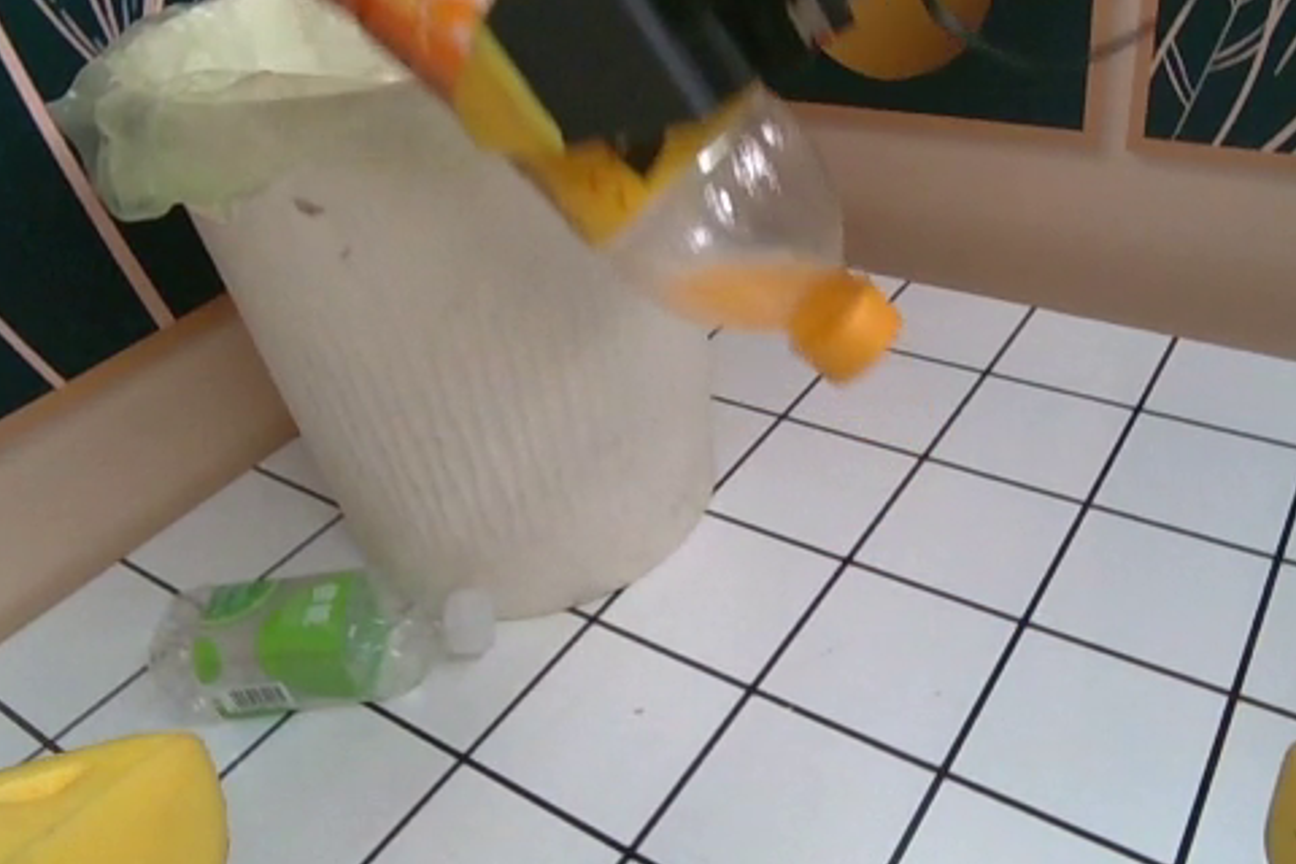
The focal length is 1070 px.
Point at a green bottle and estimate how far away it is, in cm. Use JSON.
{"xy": [290, 643], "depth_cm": 50.9}
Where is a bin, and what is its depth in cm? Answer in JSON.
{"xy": [449, 382], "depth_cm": 47.4}
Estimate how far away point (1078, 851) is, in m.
0.434
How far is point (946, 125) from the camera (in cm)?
81.3
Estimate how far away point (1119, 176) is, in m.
0.762
